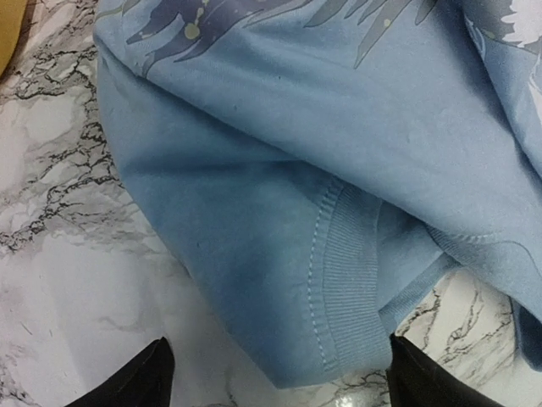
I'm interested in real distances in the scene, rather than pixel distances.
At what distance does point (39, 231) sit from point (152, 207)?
0.066 metres

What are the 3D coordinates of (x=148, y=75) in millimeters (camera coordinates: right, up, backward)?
(-36, 38, -70)

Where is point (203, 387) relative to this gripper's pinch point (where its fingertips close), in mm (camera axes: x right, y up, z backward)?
(-30, -17, -2)

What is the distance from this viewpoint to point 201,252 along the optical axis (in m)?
0.077

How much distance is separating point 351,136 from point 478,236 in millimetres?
50

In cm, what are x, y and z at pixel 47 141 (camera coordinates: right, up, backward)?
(-10.4, 3.1, -9.8)

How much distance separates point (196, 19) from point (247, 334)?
87 mm

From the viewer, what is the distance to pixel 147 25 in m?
0.067

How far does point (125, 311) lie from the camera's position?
9.5cm

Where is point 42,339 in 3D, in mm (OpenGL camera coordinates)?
(-107, -59, -91)

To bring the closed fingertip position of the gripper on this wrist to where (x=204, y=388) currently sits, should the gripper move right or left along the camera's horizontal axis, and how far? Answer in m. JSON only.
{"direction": "left", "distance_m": 0.029}

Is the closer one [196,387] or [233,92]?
[233,92]

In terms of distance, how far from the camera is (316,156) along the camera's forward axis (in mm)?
68

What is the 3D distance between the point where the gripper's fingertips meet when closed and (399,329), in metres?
0.049

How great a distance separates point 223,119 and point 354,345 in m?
0.071

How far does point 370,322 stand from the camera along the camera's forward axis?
76mm

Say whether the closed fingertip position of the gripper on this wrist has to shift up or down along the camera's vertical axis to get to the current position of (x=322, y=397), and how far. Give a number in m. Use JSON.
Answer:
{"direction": "down", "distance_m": 0.023}

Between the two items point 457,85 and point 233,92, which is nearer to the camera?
point 233,92

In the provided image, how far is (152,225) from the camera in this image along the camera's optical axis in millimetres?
91

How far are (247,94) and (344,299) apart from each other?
0.059 metres

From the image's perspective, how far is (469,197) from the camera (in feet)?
0.228

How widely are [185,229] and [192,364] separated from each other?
0.056 m

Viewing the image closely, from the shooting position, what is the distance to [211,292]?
7.6cm

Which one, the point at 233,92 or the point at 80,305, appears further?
the point at 80,305

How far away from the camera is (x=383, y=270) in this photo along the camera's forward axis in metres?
0.088
